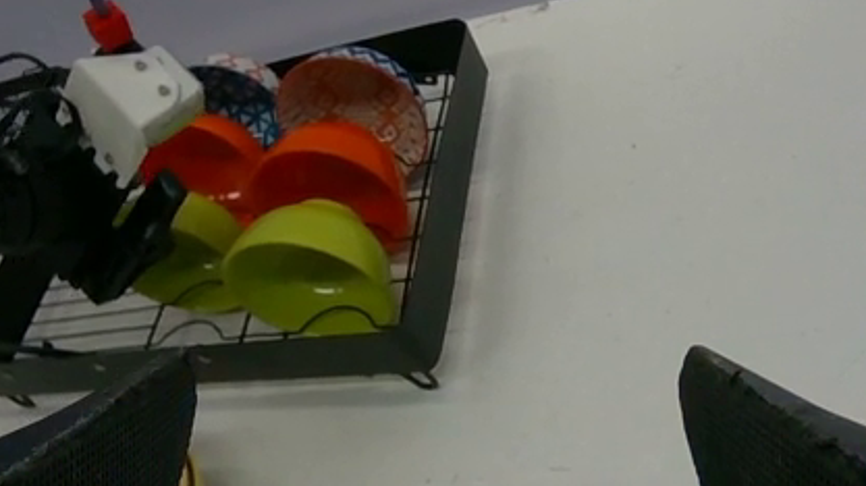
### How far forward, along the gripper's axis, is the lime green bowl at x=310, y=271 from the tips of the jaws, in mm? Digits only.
258

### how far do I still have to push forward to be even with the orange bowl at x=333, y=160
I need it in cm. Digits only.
30.5

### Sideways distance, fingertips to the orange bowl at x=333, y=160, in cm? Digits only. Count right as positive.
-7.2

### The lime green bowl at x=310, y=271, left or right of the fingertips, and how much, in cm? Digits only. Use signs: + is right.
-8.9

